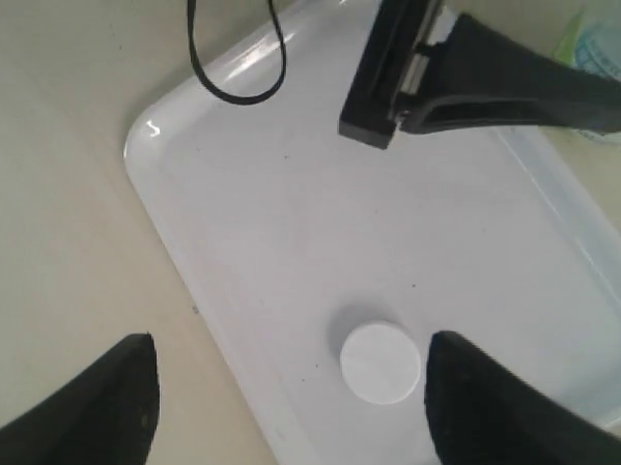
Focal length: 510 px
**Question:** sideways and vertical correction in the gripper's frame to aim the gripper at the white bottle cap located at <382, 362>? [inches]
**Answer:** Shift 1.9 inches right and 3.4 inches down.

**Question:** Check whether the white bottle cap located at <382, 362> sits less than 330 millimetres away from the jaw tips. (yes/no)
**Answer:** Yes.

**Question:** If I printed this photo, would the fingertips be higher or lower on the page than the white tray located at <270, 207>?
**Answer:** In the photo, the fingertips appear lower than the white tray located at <270, 207>.

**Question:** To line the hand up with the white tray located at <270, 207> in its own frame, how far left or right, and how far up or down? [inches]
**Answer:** It's 0.4 inches left and 0.8 inches down in the gripper's frame.

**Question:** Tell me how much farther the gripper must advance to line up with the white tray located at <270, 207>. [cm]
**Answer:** That'd be 18.6 centimetres.

